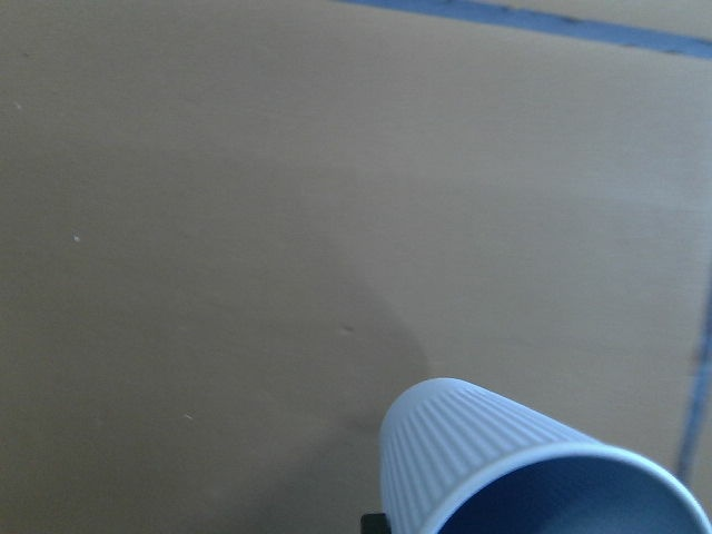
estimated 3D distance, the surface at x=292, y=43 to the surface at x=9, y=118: 13.1 centimetres
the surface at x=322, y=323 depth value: 25.1 centimetres
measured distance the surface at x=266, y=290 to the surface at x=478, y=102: 13.7 centimetres
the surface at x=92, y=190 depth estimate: 23.6 centimetres
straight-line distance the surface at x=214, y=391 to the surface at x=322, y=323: 6.1 centimetres
